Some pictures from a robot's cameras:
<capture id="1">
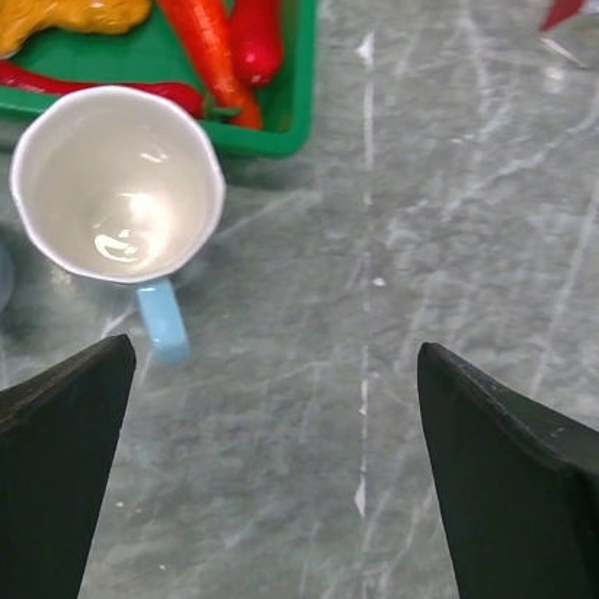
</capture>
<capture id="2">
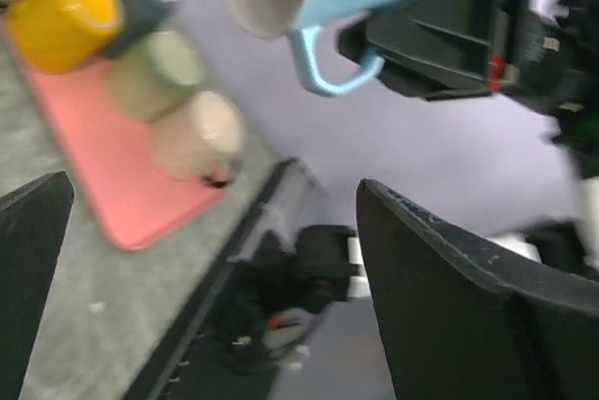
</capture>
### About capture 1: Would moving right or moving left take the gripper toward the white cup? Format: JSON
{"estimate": "left"}

